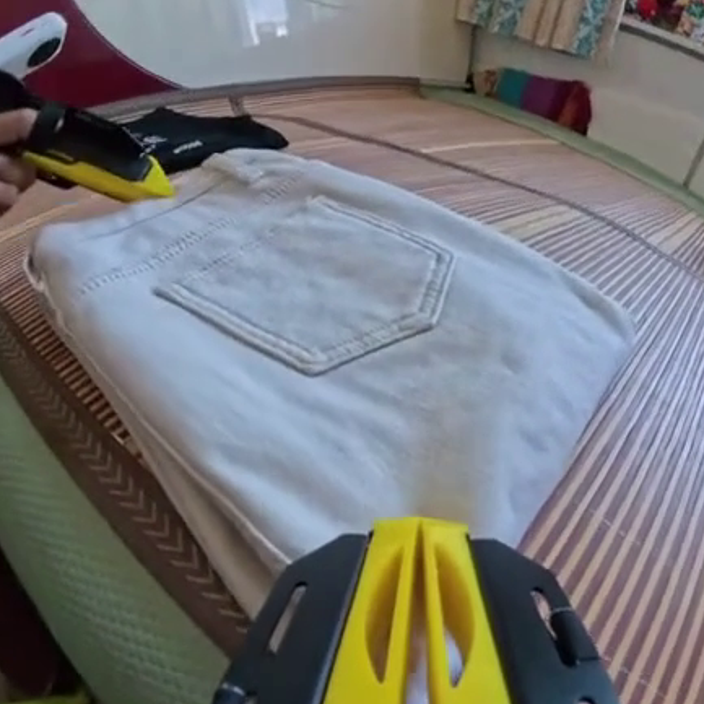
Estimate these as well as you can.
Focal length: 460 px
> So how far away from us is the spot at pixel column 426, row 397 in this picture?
27.2 cm
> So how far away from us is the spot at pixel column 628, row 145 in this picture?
180.9 cm
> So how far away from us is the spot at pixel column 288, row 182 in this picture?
48.4 cm
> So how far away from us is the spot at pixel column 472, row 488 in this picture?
22.1 cm
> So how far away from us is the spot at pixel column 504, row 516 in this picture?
21.5 cm
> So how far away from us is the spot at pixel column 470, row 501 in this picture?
21.4 cm
